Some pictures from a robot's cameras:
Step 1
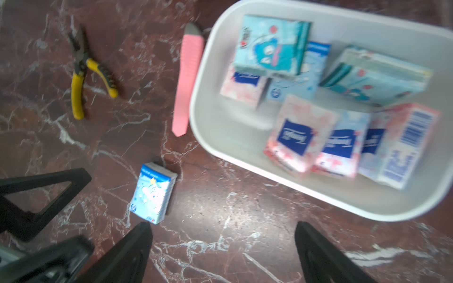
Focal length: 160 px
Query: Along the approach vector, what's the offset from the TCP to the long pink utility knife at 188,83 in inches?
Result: 7.3 inches
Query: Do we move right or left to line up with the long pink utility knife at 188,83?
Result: Left
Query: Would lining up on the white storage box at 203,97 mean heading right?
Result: No
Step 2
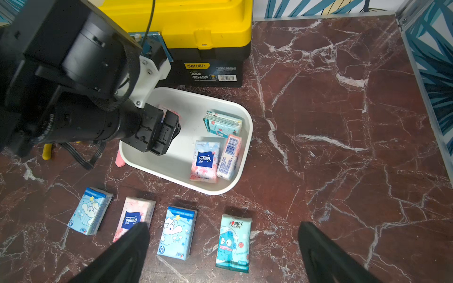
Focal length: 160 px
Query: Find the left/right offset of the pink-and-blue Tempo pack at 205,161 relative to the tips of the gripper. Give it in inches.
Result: Left 1.4 inches
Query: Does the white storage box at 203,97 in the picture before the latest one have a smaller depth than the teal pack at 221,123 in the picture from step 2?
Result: Yes
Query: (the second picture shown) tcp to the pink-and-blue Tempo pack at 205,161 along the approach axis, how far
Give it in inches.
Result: 7.8 inches
